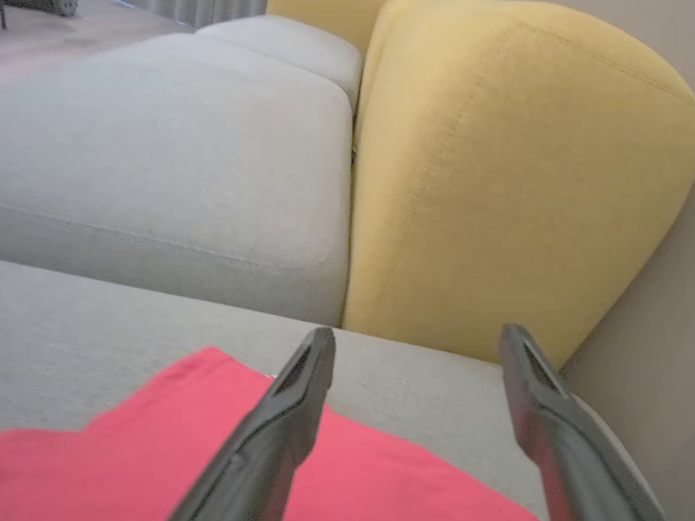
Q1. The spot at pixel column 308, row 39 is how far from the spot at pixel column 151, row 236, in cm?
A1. ~154.2 cm

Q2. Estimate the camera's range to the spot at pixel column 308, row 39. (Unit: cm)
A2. Roughly 176.7 cm.

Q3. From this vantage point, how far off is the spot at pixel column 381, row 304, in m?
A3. Somewhere near 0.491 m.

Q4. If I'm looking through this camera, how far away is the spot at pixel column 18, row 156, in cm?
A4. Roughly 52.4 cm.

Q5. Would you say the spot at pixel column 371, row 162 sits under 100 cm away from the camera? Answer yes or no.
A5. Yes.

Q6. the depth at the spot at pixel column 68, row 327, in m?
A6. Depth: 0.316 m.

